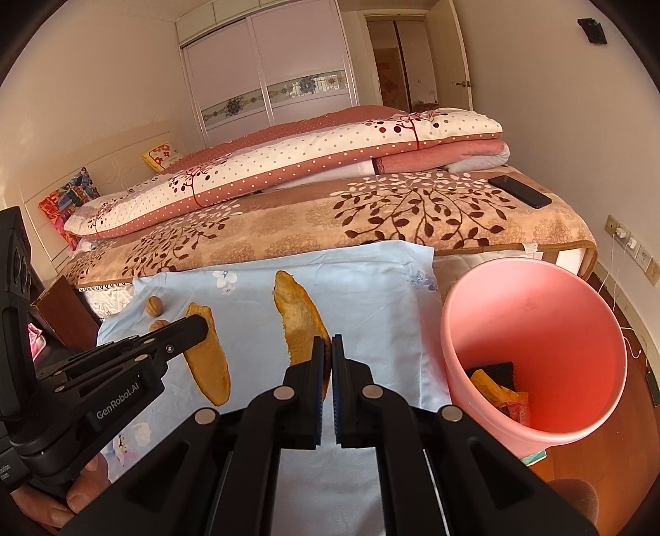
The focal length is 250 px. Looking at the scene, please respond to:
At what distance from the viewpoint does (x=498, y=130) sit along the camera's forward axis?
43.3 centimetres

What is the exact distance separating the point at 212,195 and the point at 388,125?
19.27 inches

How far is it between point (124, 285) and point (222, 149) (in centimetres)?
121.6

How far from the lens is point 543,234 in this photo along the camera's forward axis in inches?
13.22

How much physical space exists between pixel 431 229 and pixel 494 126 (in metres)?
0.374

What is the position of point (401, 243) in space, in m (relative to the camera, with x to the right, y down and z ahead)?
(0.103, -0.051, 0.341)

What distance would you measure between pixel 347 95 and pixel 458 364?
2555 mm

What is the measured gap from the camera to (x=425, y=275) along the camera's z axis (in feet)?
0.985

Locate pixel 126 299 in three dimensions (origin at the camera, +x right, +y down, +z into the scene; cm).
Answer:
(-61.6, 6.0, 59.6)

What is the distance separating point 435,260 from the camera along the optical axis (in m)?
0.407

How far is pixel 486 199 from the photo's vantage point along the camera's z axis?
15.86 inches

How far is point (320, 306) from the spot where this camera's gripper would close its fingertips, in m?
0.174

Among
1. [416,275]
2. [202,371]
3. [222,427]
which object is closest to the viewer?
[222,427]

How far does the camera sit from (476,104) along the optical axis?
1644 mm

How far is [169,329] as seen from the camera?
0.426ft

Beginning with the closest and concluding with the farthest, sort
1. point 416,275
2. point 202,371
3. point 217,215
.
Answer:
1. point 202,371
2. point 416,275
3. point 217,215

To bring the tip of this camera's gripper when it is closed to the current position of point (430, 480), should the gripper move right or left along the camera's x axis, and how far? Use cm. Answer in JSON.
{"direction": "right", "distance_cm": 2.2}

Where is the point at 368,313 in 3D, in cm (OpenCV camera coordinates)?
(4.6, 3.7, 28.1)

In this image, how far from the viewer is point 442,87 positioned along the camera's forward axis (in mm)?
2129

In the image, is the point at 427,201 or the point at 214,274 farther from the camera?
the point at 427,201

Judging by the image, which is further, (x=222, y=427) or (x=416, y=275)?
(x=416, y=275)

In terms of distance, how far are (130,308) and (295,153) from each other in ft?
1.591

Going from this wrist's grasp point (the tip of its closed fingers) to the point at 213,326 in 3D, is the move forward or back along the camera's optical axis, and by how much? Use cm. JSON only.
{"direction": "forward", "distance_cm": 3.1}

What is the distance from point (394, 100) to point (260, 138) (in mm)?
2360

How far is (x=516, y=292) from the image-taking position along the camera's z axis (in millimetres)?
260

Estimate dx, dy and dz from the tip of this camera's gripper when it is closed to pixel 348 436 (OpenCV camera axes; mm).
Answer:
(5, 9, -65)

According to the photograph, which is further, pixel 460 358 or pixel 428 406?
pixel 460 358
